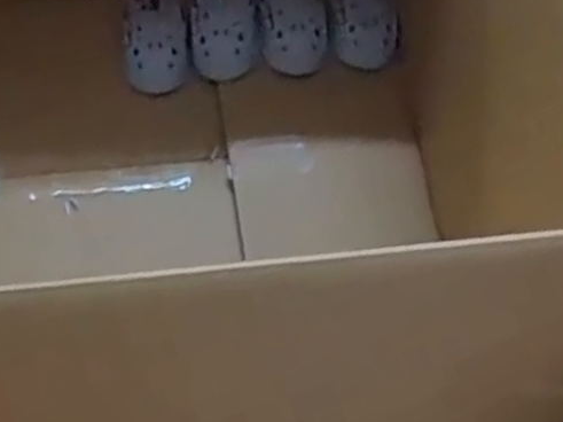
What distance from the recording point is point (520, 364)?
53.9 cm

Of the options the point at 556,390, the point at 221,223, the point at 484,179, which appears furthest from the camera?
the point at 221,223

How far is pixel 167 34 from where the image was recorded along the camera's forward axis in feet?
2.64

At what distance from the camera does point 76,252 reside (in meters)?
0.76

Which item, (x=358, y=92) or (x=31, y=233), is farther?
(x=358, y=92)

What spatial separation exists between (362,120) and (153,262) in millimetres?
236

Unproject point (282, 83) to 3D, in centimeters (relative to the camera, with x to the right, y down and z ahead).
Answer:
(0.0, -11.7, 81.7)

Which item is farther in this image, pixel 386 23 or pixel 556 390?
pixel 386 23

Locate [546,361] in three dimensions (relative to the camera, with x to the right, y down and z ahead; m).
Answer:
(0.156, 0.089, 0.537)

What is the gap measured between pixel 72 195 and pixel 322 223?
223 mm

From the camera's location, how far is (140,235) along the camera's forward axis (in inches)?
30.28

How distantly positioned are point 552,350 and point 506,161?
177 mm

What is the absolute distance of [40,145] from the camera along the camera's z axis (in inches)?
30.94

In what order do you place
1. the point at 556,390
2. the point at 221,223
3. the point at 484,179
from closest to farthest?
1. the point at 556,390
2. the point at 484,179
3. the point at 221,223

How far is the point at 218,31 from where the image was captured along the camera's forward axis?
80.2cm

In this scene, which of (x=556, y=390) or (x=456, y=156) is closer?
(x=556, y=390)

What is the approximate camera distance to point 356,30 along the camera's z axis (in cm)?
82.1

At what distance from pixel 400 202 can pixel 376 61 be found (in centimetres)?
13.3

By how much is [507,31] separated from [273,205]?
0.846 ft

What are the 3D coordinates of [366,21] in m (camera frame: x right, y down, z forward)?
(0.076, -0.172, 0.821)

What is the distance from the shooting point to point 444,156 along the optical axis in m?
0.75

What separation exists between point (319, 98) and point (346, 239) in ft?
0.43

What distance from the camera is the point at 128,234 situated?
30.27 inches
